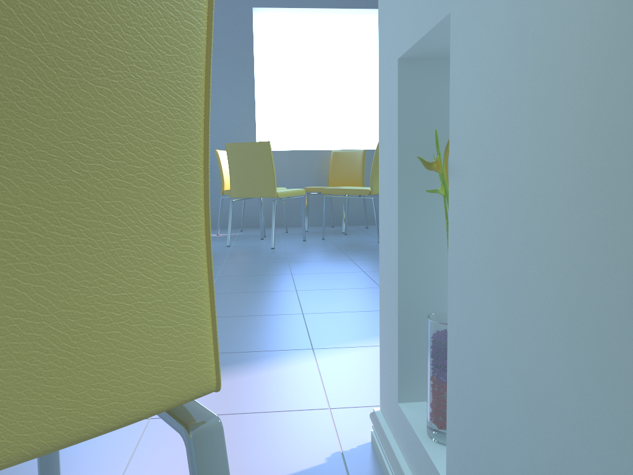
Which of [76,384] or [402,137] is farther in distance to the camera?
[402,137]

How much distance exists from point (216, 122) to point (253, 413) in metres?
4.20

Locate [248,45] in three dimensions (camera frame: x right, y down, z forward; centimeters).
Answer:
(-61, -173, 493)

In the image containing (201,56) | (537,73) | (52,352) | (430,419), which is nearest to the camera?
(52,352)

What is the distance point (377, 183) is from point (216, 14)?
2.30 meters

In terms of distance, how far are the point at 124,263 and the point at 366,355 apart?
1200 millimetres

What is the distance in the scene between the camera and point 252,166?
3620 mm

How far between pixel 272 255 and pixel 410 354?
2508mm

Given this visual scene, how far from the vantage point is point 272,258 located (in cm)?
315

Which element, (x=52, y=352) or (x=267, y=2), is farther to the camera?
(x=267, y=2)

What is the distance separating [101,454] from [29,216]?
2.68 ft

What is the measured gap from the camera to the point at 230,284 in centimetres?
240

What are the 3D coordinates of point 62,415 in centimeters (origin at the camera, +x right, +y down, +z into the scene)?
(-12, 8, 26)

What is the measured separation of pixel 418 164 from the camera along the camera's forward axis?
0.77m

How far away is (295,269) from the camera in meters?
2.76

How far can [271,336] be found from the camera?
5.28ft

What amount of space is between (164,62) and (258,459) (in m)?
0.77

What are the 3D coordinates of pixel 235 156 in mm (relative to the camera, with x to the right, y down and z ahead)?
(-542, -538, 3655)

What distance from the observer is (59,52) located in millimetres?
242

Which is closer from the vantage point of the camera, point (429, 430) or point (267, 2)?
point (429, 430)

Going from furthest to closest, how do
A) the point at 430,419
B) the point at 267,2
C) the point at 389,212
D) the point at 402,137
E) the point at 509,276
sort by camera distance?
the point at 267,2 → the point at 389,212 → the point at 402,137 → the point at 430,419 → the point at 509,276

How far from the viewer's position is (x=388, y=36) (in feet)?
2.64

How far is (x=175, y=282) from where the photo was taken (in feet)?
1.01
